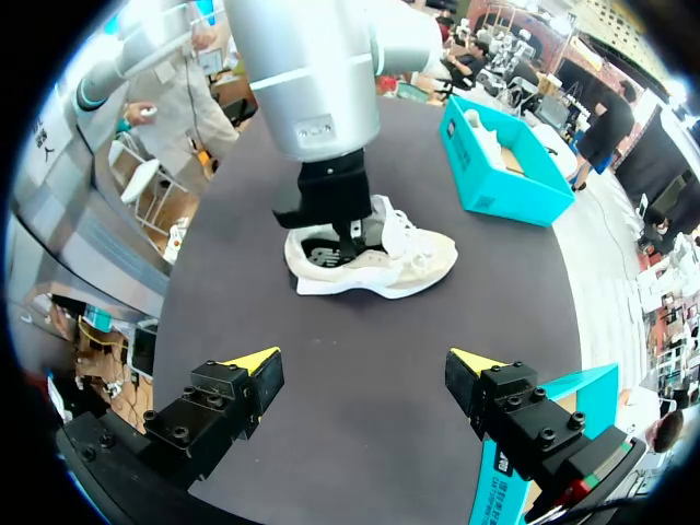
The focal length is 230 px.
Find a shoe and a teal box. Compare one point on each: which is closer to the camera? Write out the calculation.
Shoe: pixel (405, 257), depth ≈ 32.6 cm
Teal box: pixel (536, 197), depth ≈ 41.1 cm
Compare the depths: 32.6 < 41.1
Closer: shoe
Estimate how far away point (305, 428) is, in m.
0.29
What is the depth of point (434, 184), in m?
0.52
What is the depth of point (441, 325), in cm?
37.8
